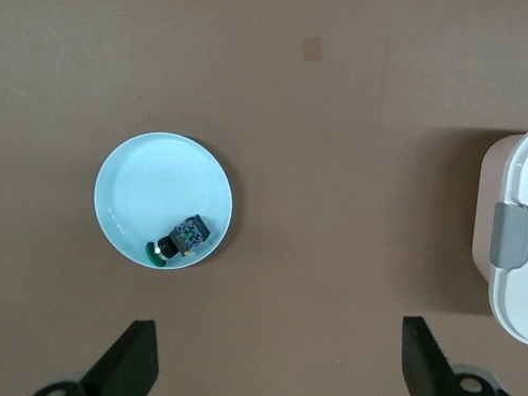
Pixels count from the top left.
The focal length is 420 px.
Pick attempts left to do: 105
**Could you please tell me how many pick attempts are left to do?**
105 pick attempts

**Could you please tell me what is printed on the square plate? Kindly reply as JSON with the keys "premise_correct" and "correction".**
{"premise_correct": false, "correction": "The plate is round rather than square, and it looks plain with no print visible."}

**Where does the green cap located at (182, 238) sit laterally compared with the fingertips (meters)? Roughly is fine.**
left: 0.16

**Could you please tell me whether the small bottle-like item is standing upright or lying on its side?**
It is lying on its side.

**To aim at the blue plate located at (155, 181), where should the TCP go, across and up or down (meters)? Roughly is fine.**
left: 0.20 / up: 0.01

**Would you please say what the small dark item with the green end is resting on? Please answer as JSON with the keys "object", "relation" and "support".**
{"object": "small dark item with a green end", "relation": "on", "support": "pale blue plate"}

